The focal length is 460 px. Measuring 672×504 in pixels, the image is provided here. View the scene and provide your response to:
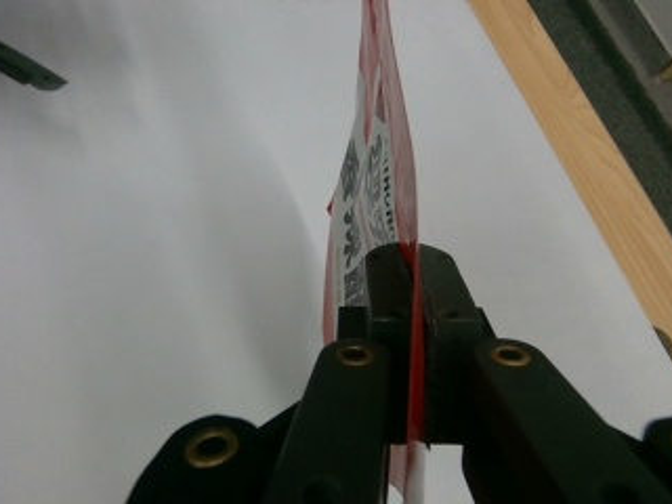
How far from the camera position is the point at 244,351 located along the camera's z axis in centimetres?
31.7

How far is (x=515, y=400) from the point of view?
0.059 m

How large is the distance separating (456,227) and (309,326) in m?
0.143

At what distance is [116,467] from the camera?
288 millimetres

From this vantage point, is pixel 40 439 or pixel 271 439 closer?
pixel 271 439

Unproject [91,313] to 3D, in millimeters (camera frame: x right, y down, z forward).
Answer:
(-164, 42, 315)

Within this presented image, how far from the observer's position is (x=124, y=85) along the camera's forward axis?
371 mm

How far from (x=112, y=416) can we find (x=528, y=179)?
1.194 ft

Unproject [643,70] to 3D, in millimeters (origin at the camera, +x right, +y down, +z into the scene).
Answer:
(902, -533, 1272)

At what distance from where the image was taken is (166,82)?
1.235 feet

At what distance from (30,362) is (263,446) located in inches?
12.11

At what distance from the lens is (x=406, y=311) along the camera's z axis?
3.26 inches

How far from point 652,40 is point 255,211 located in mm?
1446

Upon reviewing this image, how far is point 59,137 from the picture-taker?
1.152 ft

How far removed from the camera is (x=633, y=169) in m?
1.160

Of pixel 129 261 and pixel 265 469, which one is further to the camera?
pixel 129 261

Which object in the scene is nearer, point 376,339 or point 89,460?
point 376,339

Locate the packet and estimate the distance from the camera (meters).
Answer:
[372,198], 0.132 meters
